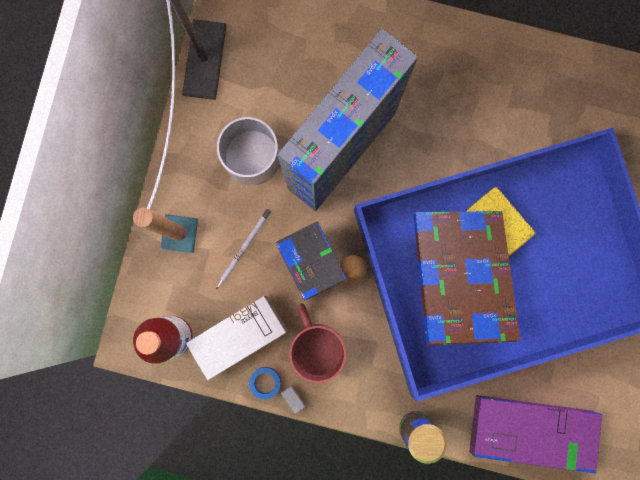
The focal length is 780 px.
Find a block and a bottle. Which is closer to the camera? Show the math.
Block: pixel (293, 399), depth ≈ 117.2 cm
Bottle: pixel (162, 339), depth ≈ 105.6 cm
Comparison: 105.6 < 117.2
Answer: bottle
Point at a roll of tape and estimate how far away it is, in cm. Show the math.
Pixel: (257, 391)
Edge pixels: (249, 383), (280, 383)
Apparent size = 280 - 249 = 31 px
Actual size ≈ 4.7 cm
Distance = focal length · actual size / apparent size = 780 · 4.7 / 31 = 118.3 cm
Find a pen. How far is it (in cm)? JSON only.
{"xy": [244, 247], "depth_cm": 120.6}
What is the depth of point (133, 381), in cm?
205.4
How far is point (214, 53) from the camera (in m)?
1.222
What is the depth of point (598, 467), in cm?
118.9
